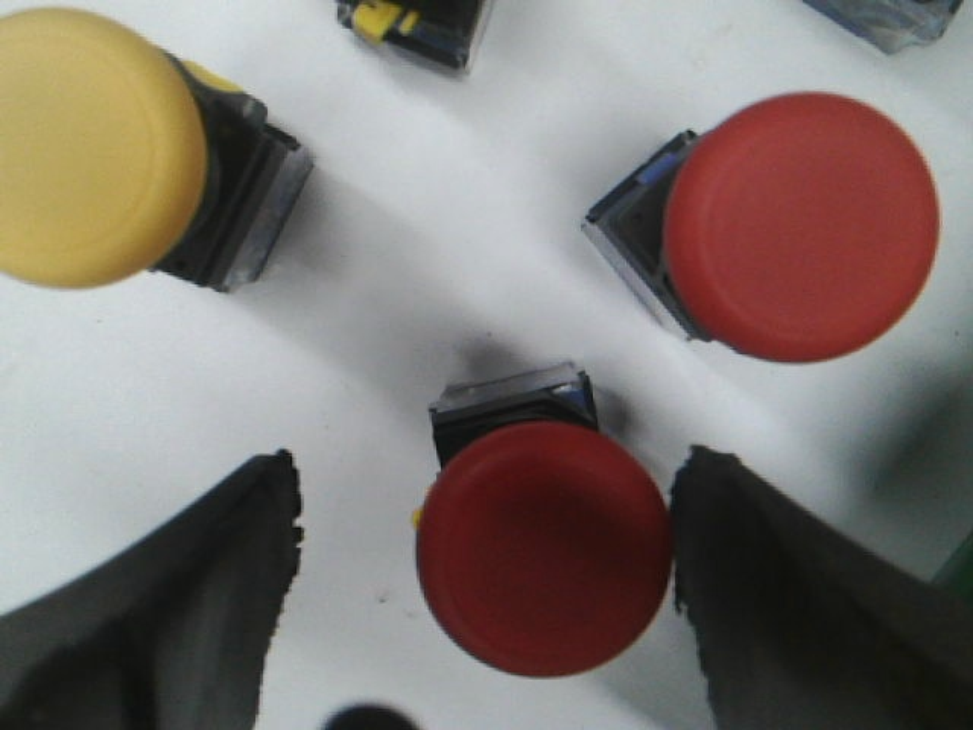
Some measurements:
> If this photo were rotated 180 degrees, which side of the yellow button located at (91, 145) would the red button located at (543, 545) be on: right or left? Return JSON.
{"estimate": "left"}
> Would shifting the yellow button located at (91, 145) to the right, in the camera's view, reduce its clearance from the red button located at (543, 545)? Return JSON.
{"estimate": "yes"}
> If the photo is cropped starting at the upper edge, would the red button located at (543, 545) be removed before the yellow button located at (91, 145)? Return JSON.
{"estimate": "no"}
